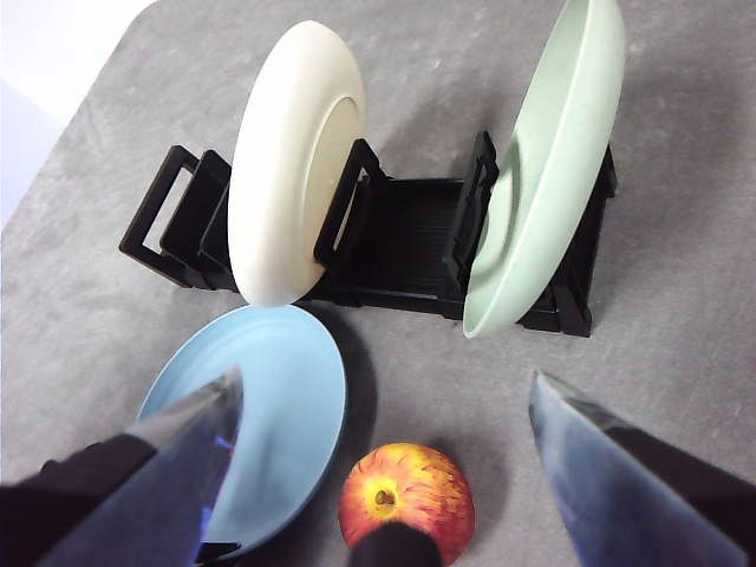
1. how much to move the arm left or right and up or down so it lines up with the cream-white plate located at x=295, y=161
[a] left: 5 centimetres, up: 3 centimetres
[b] right: 5 centimetres, up: 3 centimetres
[c] left: 5 centimetres, down: 3 centimetres
[d] right: 5 centimetres, down: 3 centimetres
a
2. How far would my fingertips travel in a straight line to get to the pale green plate located at x=555, y=152?
[a] 7 centimetres
[b] 36 centimetres
[c] 12 centimetres
[d] 21 centimetres
c
3. sideways offset the rack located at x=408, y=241 vs gripper
Give it in centimeters. No need to be exact.
right: 2 centimetres
4. Along the gripper's own up/down axis, how far is the blue plate located at x=266, y=401 from the gripper's pointing line?
[a] up: 17 centimetres
[b] down: 17 centimetres
b
5. From where this photo was taken, how far away is the cream-white plate located at x=295, y=161?
[a] 21 centimetres
[b] 30 centimetres
b
6. Is the apple further left than the gripper is?
[a] Yes
[b] No
b
7. How far should the end effector advance along its axis to be level with the apple?
[a] 20 centimetres
[b] 10 centimetres
b
8. How far is the blue plate located at x=266, y=401 laterally from where the fingertips are?
[a] right: 10 centimetres
[b] left: 10 centimetres
b
